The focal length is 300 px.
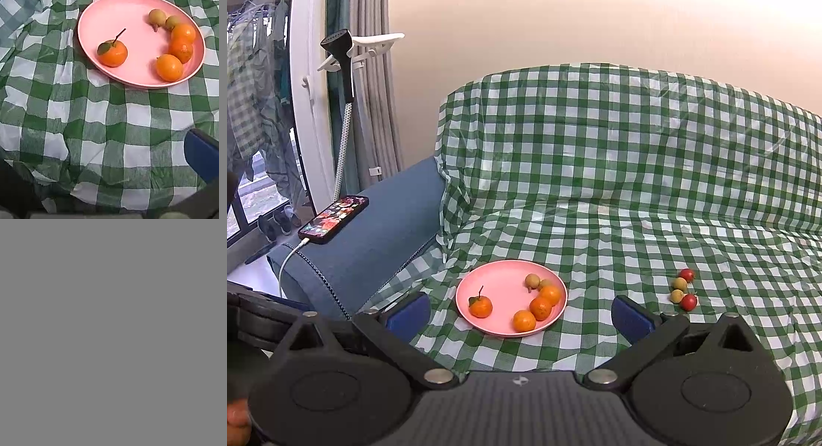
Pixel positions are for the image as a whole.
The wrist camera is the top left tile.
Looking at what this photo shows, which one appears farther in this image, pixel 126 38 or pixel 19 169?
pixel 126 38

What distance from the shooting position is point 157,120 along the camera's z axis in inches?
15.49

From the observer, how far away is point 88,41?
43.6cm

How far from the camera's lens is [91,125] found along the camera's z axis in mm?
367

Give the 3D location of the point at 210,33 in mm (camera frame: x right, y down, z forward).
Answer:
(176, -125, 489)

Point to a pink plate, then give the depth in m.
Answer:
(127,15), 0.491 m

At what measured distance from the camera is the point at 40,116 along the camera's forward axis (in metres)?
0.37

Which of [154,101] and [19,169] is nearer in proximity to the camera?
[19,169]

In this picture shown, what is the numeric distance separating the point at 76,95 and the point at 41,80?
5.3cm

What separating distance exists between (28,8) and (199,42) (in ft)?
0.94

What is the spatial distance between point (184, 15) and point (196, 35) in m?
0.04

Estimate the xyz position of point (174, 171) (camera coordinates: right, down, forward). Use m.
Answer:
(0.079, 0.077, 0.357)

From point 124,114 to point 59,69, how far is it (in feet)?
0.36

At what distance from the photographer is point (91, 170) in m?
0.34

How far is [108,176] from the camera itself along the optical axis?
345 millimetres

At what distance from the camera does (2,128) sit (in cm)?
33.6

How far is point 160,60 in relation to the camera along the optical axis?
41.6cm

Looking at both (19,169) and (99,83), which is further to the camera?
(99,83)
